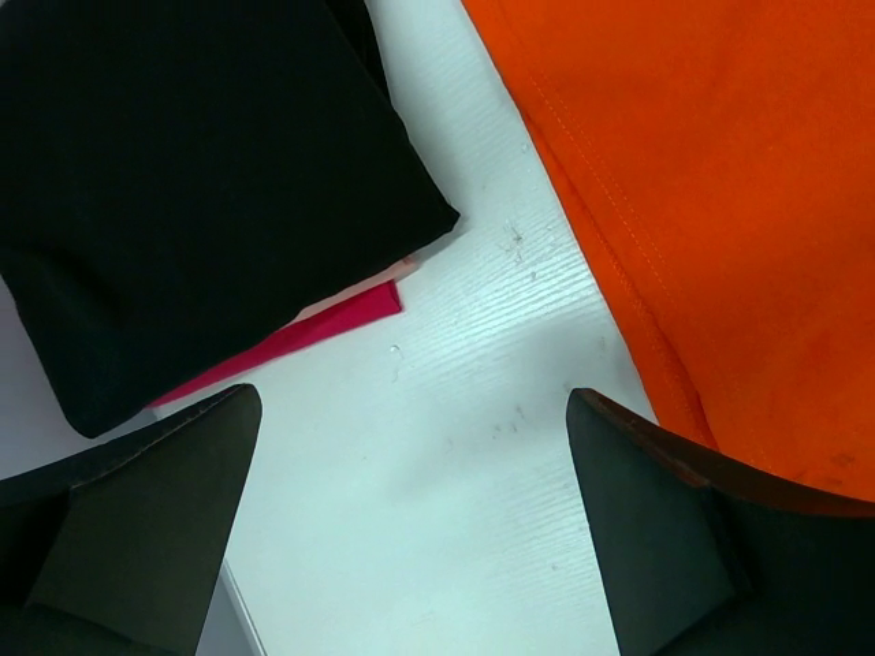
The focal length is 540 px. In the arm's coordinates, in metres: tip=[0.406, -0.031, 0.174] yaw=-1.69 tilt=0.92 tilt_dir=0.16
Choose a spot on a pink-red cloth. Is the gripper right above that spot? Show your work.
Pink-red cloth: pixel (375, 304)
Spot straight below the gripper: (518, 364)
Gap right in the picture ~ -0.083 m
Gap up in the picture ~ 0.033 m
Picture right, in the arm's axes = (cos(yaw), sin(yaw)) = (cos(-1.69), sin(-1.69)) = (-0.119, -0.993)
Picture up, in the arm's axes = (-sin(yaw), cos(yaw)) = (0.993, -0.119)
Move = gap right * picture right + gap up * picture up = -0.083 * (-0.119, -0.993) + 0.033 * (0.993, -0.119) = (0.043, 0.078) m
Goal = tip + move = (0.406, -0.031) + (0.043, 0.078) = (0.449, 0.047) m
Distance to move = sqrt(0.043**2 + 0.078**2) = 0.089 m
Lined up (within 0.02 m)? 0.089 >= 0.02, so no
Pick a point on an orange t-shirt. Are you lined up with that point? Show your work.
Orange t-shirt: pixel (703, 130)
Spot straight below the gripper: (518, 364)
Gap right in the picture ~ 0.090 m
Gap up in the picture ~ 0.114 m
Picture right, in the arm's axes = (cos(yaw), sin(yaw)) = (cos(-1.69), sin(-1.69)) = (-0.119, -0.993)
Picture up, in the arm's axes = (-sin(yaw), cos(yaw)) = (0.993, -0.119)
Move = gap right * picture right + gap up * picture up = 0.090 * (-0.119, -0.993) + 0.114 * (0.993, -0.119) = (0.102, -0.103) m
Goal = tip + move = (0.406, -0.031) + (0.102, -0.103) = (0.508, -0.134) m
Distance to move = sqrt(0.102**2 + (-0.103)**2) = 0.145 m
Lined up (within 0.02 m)? 0.145 >= 0.02, so no
